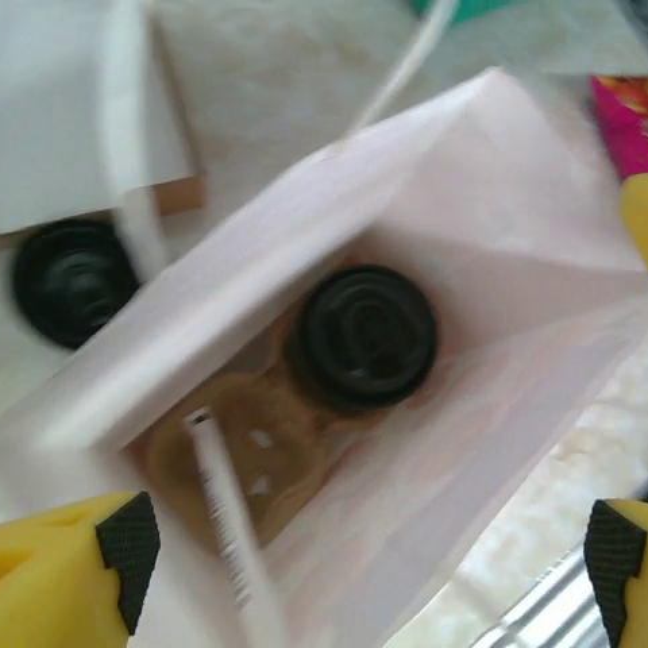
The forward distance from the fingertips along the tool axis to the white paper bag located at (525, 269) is 0.179 meters.
